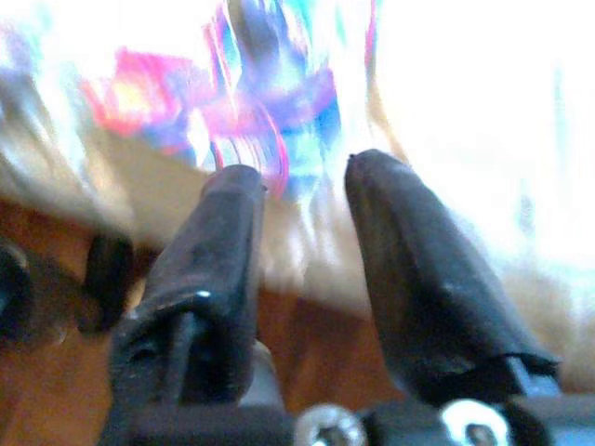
Which is farther away in this picture, the spot at (539, 209) or the spot at (421, 206)? Reply in plain English.
Answer: I'd go with the spot at (539, 209).
Give me the depth of the spot at (275, 75). Round it. Reply in plain English.
Answer: 9 inches from the camera.
Tell me: the spot at (412, 90) or the spot at (304, 256), which is nearer the camera? Reply in plain English.
Answer: The spot at (412, 90) is in front.
How far off is the spot at (409, 46) from whoever took this picture? Round it. Reply in plain English.
Answer: Depth: 9 inches.
Estimate the camera's range to the spot at (99, 168). Round it. Reply in plain English.
Answer: Maybe 11 inches.
